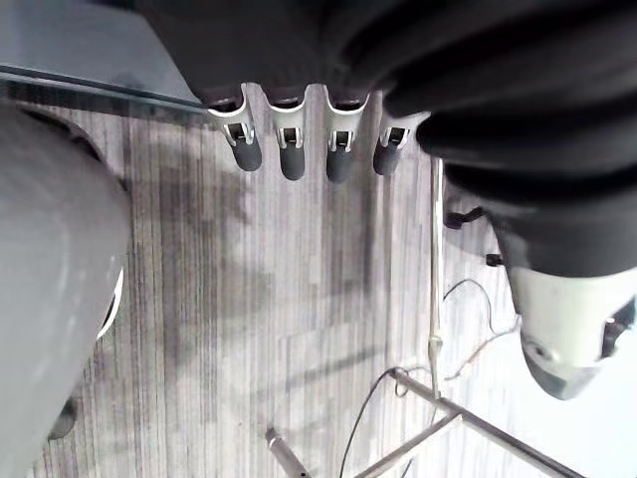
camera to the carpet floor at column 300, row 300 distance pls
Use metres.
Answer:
About 0.720 m.
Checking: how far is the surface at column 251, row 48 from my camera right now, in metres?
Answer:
About 0.071 m.
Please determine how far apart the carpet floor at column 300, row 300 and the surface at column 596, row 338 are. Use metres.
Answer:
About 0.645 m.
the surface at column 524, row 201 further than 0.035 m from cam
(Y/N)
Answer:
Y.
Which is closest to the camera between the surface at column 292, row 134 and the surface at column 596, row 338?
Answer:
The surface at column 596, row 338.
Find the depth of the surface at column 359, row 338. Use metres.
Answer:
About 0.832 m.
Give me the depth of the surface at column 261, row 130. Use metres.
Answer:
About 0.629 m.
